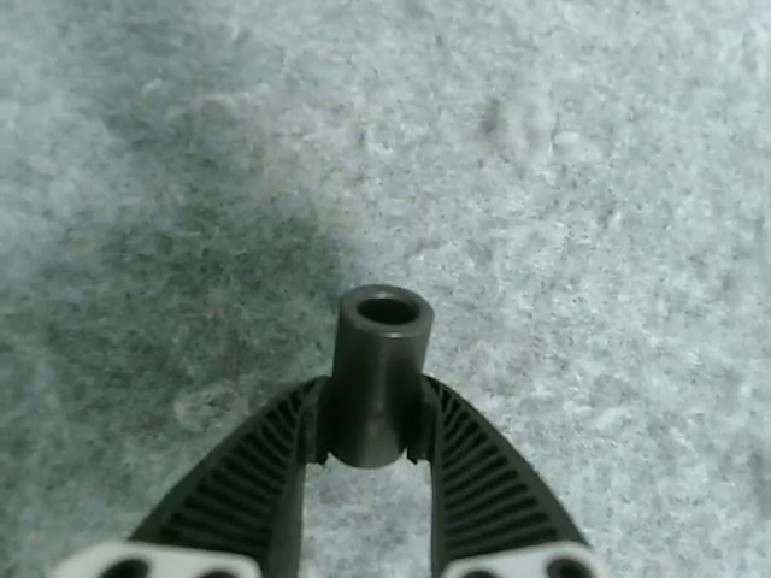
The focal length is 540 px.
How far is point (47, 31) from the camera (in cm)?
15.8
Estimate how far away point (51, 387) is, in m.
0.136
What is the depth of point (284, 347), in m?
0.149
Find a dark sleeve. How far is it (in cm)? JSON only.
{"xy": [382, 363], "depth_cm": 10.8}
